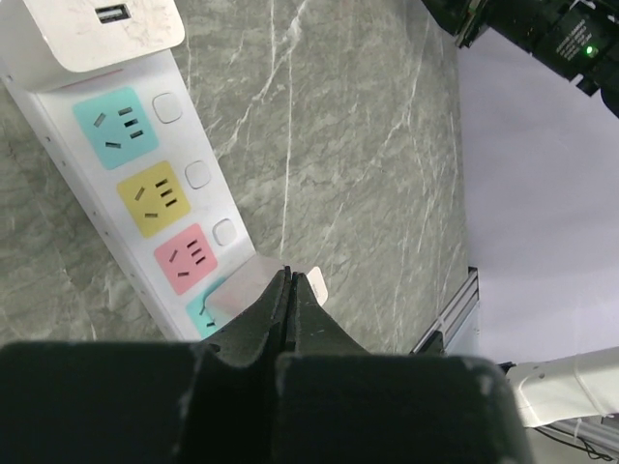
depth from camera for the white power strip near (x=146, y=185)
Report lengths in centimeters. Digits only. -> 20.9
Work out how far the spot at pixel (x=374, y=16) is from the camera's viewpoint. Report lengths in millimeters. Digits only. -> 407
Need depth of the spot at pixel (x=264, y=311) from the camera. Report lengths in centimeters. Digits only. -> 10.0
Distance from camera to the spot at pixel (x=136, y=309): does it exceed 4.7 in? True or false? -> True.
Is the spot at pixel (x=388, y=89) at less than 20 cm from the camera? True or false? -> False.
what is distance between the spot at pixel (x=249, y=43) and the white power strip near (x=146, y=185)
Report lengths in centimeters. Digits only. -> 15.0
